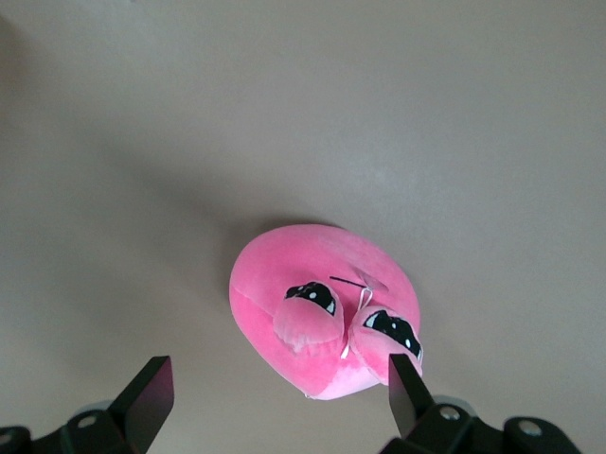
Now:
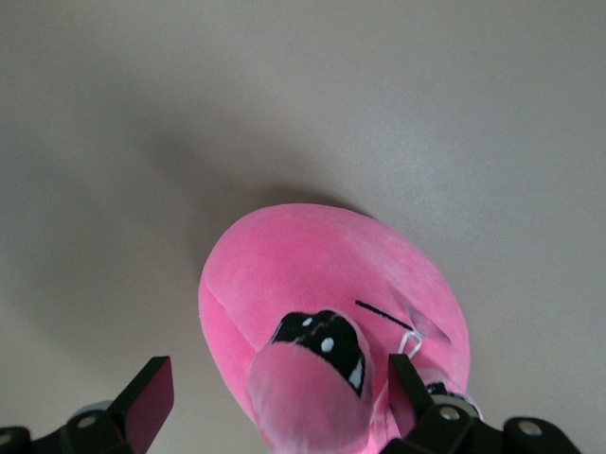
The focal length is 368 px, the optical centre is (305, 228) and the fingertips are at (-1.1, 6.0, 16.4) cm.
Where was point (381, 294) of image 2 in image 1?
[344, 270]
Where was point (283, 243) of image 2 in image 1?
[280, 251]
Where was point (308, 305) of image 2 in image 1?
[300, 282]
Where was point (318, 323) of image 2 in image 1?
[306, 287]
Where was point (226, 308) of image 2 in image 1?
[251, 299]
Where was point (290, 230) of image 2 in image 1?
[282, 243]
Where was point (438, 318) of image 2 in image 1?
[386, 280]
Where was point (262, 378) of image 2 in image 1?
[281, 317]
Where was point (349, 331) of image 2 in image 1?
[325, 289]
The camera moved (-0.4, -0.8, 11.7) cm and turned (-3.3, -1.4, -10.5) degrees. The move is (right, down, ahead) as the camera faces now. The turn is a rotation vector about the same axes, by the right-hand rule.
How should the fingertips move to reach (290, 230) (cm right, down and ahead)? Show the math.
Match in image 1: (282, 243)
Lens distortion: small, but the shift is too small to rely on once the turn is undone
Depth by eye ≈ 22.0 cm
Right of the camera = (x - centre x) × depth / focal length = (290 - 305) × 22.0 / 368 = -0.9 cm
Down from the camera = (y - centre y) × depth / focal length = (230 - 228) × 22.0 / 368 = 0.1 cm
From the fingertips = (right, down, depth) - fingertips = (-0.9, 0.1, 22.0) - (-1.1, 6.0, 16.4) = (0.2, -5.9, 5.6) cm
Would closing now pinch that exact spot? no
